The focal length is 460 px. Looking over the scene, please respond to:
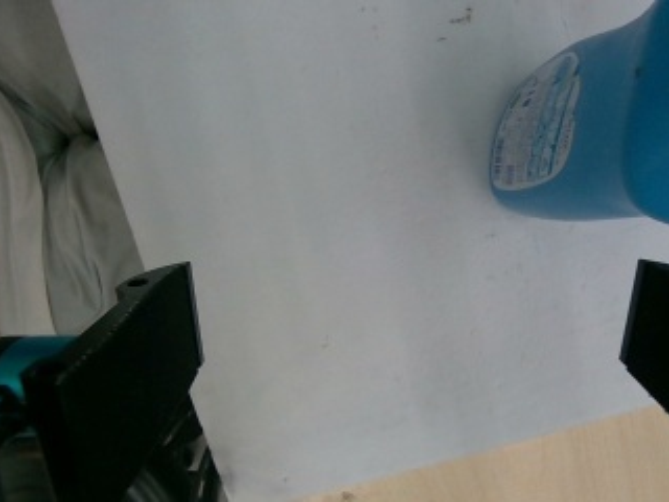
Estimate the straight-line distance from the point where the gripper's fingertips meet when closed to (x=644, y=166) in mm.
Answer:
82

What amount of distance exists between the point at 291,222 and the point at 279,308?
5.8cm

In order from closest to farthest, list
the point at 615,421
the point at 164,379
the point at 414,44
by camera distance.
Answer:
the point at 164,379, the point at 414,44, the point at 615,421

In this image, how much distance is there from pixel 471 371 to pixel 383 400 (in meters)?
0.06

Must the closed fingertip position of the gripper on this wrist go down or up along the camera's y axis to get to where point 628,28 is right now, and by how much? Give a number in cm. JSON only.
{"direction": "up", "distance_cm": 8.1}

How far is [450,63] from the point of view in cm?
27.8

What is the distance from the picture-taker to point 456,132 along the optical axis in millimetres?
283

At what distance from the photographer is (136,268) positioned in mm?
417

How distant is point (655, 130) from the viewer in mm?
121

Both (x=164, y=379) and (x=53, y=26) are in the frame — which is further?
(x=53, y=26)

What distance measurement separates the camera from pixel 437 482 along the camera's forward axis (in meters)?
0.32

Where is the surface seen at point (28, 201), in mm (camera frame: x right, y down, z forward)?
(-262, -42, 403)

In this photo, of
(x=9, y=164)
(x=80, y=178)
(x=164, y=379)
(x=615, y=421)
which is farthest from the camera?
(x=80, y=178)

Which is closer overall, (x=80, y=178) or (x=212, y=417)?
(x=212, y=417)

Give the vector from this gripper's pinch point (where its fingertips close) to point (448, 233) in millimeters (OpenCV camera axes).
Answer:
(59, -18, 180)

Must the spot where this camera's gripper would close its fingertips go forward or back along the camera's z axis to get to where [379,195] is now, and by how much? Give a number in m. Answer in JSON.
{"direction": "forward", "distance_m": 0.180}

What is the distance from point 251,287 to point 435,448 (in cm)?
16.9

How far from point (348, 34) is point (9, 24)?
1.047 ft

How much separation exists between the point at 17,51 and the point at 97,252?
0.619 ft

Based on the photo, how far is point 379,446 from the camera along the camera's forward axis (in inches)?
12.35

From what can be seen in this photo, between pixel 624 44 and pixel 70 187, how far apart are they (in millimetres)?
444

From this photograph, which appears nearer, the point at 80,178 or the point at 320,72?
the point at 320,72

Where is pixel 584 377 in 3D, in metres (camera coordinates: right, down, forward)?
(0.171, 0.086, 0.299)

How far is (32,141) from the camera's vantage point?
42.3 centimetres

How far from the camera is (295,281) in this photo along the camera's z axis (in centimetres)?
30.2

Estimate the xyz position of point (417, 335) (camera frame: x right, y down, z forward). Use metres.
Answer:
(0.056, 0.057, 0.302)

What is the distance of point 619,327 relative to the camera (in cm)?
29.3
